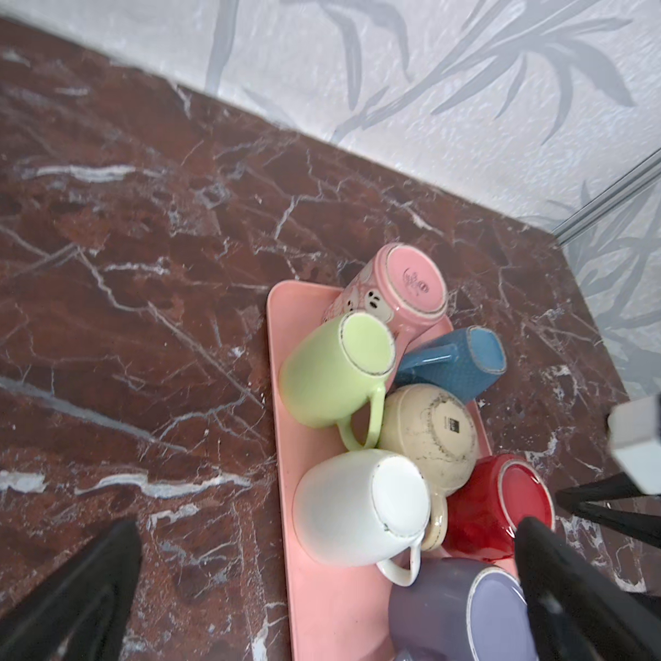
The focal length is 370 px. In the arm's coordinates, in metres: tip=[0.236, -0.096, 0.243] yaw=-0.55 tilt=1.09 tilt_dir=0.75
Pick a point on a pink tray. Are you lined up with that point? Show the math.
Pink tray: at (339, 600)
Going straight down, the gripper lands at: (181, 567)
Offset right in the image ~ 0.129 m
Offset up in the image ~ -0.022 m
Image right, in the arm's axes = (cos(yaw), sin(yaw)) = (cos(-0.55), sin(-0.55)) = (0.853, -0.523)
Image up, in the arm's axes = (-sin(yaw), cos(yaw)) = (0.523, 0.853)
Move = offset right * image right + offset up * image up = 0.129 * (0.853, -0.523) + (-0.022) * (0.523, 0.853) = (0.099, -0.086) m
Target = tip + move = (0.236, -0.096) + (0.099, -0.086) = (0.335, -0.182) m
Distance to move = sqrt(0.099**2 + (-0.086)**2) = 0.131 m
Lined up (within 0.02 m)? 0.131 >= 0.02, so no
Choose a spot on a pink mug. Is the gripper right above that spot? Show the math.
Pink mug: at (397, 287)
Going straight down, the gripper lands at: (181, 567)
Offset right in the image ~ 0.129 m
Offset up in the image ~ 0.200 m
Image right, in the arm's axes = (cos(yaw), sin(yaw)) = (cos(-0.55), sin(-0.55)) = (0.853, -0.523)
Image up, in the arm's axes = (-sin(yaw), cos(yaw)) = (0.523, 0.853)
Move = offset right * image right + offset up * image up = 0.129 * (0.853, -0.523) + 0.200 * (0.523, 0.853) = (0.215, 0.103) m
Target = tip + move = (0.236, -0.096) + (0.215, 0.103) = (0.451, 0.007) m
Distance to move = sqrt(0.215**2 + 0.103**2) = 0.238 m
Lined up (within 0.02 m)? 0.238 >= 0.02, so no
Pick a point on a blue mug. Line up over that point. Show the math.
Blue mug: at (460, 361)
Going straight down, the gripper lands at: (181, 567)
Offset right in the image ~ 0.221 m
Offset up in the image ~ 0.164 m
Image right, in the arm's axes = (cos(yaw), sin(yaw)) = (cos(-0.55), sin(-0.55)) = (0.853, -0.523)
Image up, in the arm's axes = (-sin(yaw), cos(yaw)) = (0.523, 0.853)
Move = offset right * image right + offset up * image up = 0.221 * (0.853, -0.523) + 0.164 * (0.523, 0.853) = (0.274, 0.024) m
Target = tip + move = (0.236, -0.096) + (0.274, 0.024) = (0.510, -0.072) m
Distance to move = sqrt(0.274**2 + 0.024**2) = 0.275 m
Lined up before the move (within 0.02 m)? 0.275 >= 0.02, so no
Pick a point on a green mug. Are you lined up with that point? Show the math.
Green mug: at (335, 373)
Going straight down, the gripper lands at: (181, 567)
Offset right in the image ~ 0.082 m
Offset up in the image ~ 0.126 m
Image right, in the arm's axes = (cos(yaw), sin(yaw)) = (cos(-0.55), sin(-0.55)) = (0.853, -0.523)
Image up, in the arm's axes = (-sin(yaw), cos(yaw)) = (0.523, 0.853)
Move = offset right * image right + offset up * image up = 0.082 * (0.853, -0.523) + 0.126 * (0.523, 0.853) = (0.136, 0.065) m
Target = tip + move = (0.236, -0.096) + (0.136, 0.065) = (0.372, -0.031) m
Distance to move = sqrt(0.136**2 + 0.065**2) = 0.151 m
Lined up (within 0.02 m)? 0.151 >= 0.02, so no
